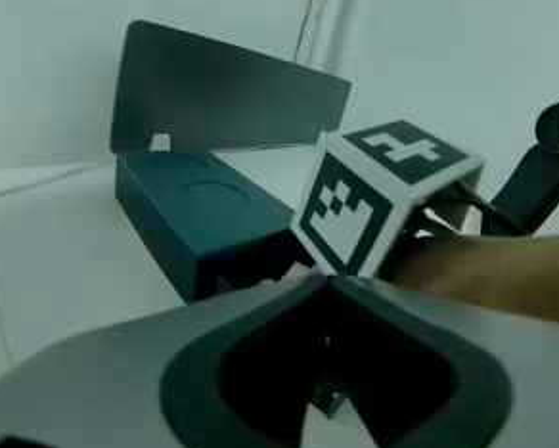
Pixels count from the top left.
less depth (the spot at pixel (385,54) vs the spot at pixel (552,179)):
The spot at pixel (552,179)
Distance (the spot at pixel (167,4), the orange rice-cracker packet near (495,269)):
No orange rice-cracker packet in view
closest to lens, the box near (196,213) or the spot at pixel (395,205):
The spot at pixel (395,205)
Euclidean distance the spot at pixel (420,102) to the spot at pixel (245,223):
97.2 centimetres
